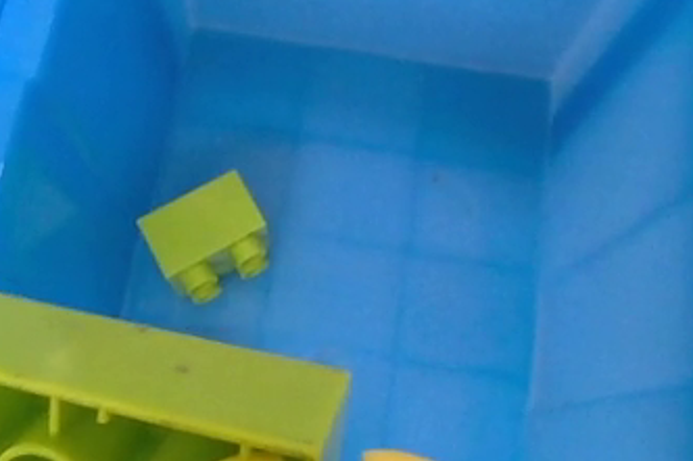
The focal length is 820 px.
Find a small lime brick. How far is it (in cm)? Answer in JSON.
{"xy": [207, 236], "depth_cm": 22.9}
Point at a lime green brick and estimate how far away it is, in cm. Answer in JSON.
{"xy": [49, 422], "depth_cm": 9.6}
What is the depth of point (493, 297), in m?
0.26
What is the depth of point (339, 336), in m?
0.25
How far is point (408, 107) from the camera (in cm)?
27.5
